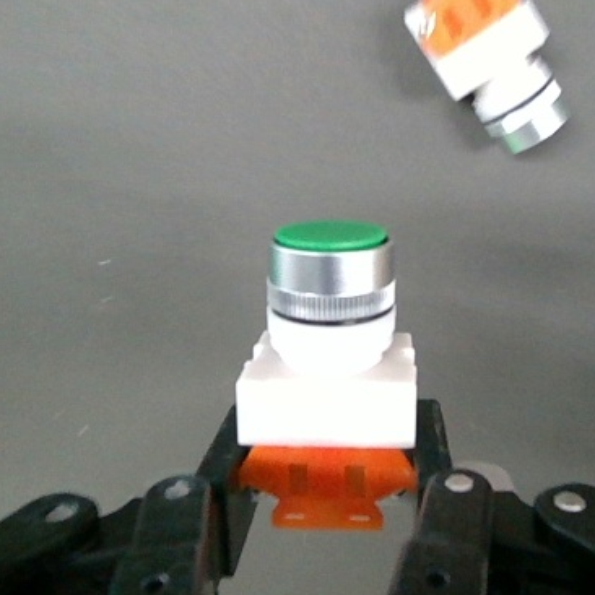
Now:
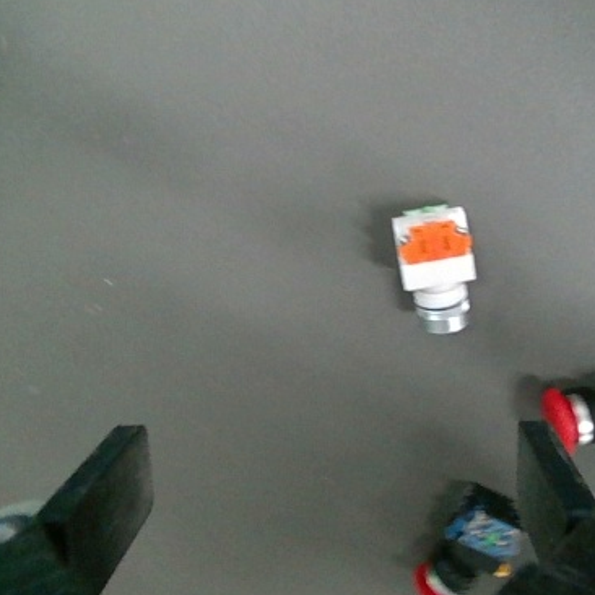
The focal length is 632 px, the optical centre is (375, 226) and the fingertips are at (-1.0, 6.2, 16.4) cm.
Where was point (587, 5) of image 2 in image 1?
out of view
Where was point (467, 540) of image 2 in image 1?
out of view
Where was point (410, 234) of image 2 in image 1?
[429, 16]
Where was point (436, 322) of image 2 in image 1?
[518, 132]
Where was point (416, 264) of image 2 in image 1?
[452, 51]
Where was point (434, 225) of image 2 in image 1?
out of view
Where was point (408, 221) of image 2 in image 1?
[423, 2]
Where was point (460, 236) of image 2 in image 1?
out of view
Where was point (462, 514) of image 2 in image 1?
out of view
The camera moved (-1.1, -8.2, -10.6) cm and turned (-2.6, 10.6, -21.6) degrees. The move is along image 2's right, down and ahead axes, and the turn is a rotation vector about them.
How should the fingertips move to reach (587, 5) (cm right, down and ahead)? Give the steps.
Same point in image 1: out of view, so can't triangulate
Depth by eye ≈ 30.9 cm
Right of the camera = (x − centre x) × depth / focal length = (587 − 375) × 30.9 / 632 = 10.4 cm
Down from the camera = (y − centre y) × depth / focal length = (5 − 226) × 30.9 / 632 = -10.8 cm
From the fingertips = (right, down, depth) − fingertips = (10.4, -10.8, 30.9) − (-1.0, 6.2, 16.4) = (11.4, -17.0, 14.5) cm
Between the fingers? no
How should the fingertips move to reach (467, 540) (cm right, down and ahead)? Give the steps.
Same point in image 1: out of view, so can't triangulate
Depth by eye ≈ 37.6 cm
Right of the camera ≈ 5.5 cm
Down from the camera ≈ 18.9 cm
From the fingertips = (right, down, depth) − fingertips = (5.5, 18.9, 37.6) − (-1.0, 6.2, 16.4) = (6.5, 12.7, 21.2) cm
Between the fingers? no
